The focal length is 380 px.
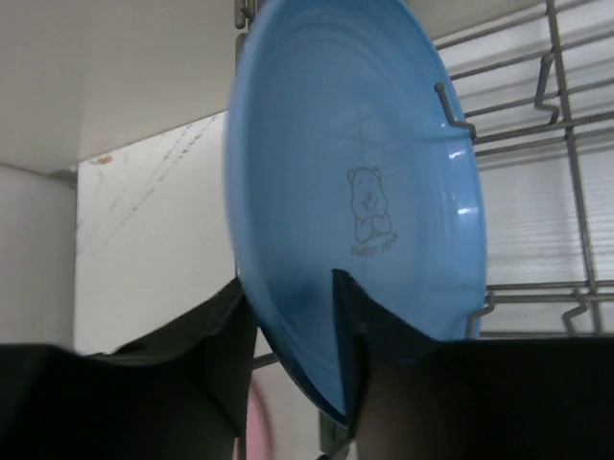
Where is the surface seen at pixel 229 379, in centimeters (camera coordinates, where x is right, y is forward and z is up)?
(-2.1, 9.8, -3.8)

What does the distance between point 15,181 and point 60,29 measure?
37.0 centimetres

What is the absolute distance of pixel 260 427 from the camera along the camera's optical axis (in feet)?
1.07

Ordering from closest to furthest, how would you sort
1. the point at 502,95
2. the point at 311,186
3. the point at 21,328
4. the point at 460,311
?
the point at 311,186 < the point at 460,311 < the point at 502,95 < the point at 21,328

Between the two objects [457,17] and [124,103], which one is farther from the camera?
[124,103]

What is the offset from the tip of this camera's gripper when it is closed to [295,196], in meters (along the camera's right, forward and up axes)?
(0.000, 0.000, 0.032)

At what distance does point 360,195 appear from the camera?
0.605ft

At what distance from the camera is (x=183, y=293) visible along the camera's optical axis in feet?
1.30

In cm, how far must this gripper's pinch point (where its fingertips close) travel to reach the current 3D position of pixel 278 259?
1.6

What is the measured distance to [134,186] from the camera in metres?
0.45

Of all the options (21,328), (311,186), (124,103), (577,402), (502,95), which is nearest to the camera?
(577,402)

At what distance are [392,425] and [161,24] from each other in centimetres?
30.3

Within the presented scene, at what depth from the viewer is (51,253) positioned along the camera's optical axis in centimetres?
56.7

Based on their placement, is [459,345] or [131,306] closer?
[459,345]

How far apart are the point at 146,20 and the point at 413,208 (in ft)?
0.75

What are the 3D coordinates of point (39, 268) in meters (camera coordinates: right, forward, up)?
(-0.399, 0.549, -0.049)

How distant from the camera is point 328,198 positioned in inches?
6.54

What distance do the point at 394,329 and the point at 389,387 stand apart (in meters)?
0.04

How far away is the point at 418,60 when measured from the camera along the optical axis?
0.698ft

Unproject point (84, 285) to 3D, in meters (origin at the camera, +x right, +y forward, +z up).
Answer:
(-0.291, 0.482, -0.064)

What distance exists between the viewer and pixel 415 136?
22.1 centimetres

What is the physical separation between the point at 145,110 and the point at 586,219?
0.40m

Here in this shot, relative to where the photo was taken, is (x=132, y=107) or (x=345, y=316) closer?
(x=345, y=316)

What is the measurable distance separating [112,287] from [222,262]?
17.6 cm

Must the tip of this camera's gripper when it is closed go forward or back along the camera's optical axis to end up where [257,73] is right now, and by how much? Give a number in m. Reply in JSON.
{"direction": "back", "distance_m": 0.024}

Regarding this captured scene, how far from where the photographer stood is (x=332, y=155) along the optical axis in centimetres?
17.1

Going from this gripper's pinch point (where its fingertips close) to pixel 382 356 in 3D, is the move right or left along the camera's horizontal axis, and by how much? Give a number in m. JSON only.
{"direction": "right", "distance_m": 0.018}
